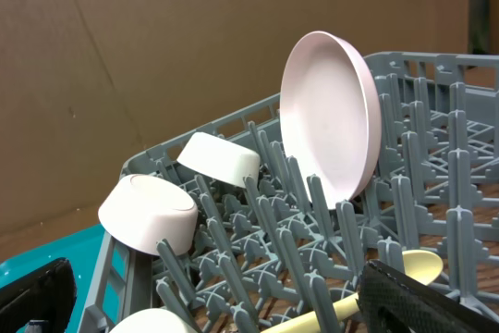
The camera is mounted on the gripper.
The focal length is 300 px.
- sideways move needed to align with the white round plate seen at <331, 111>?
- right: 5.1 inches
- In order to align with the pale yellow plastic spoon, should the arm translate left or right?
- right
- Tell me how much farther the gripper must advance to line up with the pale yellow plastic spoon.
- 4.3 inches
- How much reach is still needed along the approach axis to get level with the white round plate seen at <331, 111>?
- 10.4 inches
